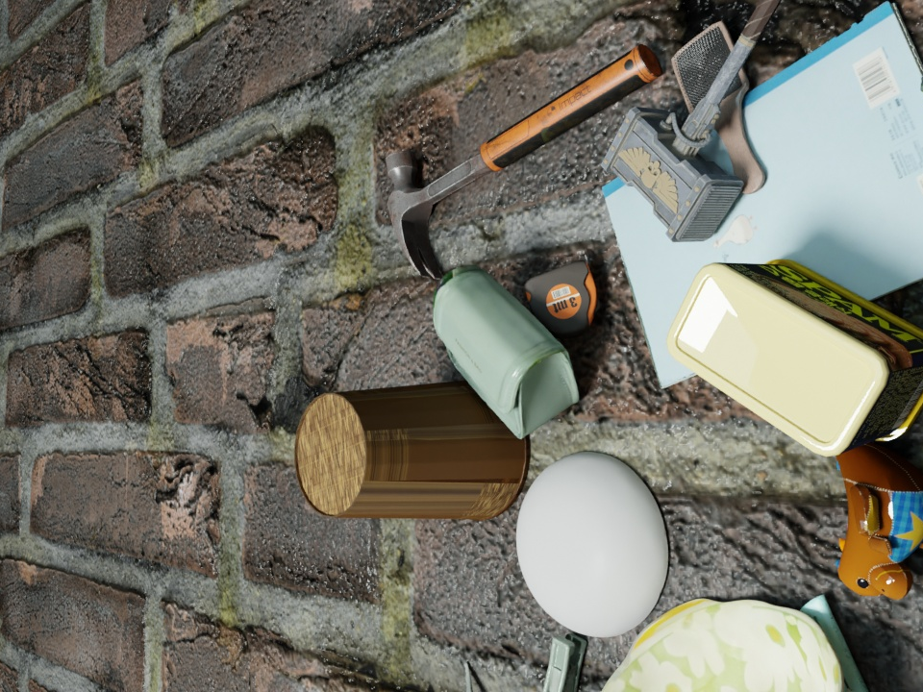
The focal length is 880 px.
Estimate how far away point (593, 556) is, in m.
0.691
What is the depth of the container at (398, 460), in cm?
76.5
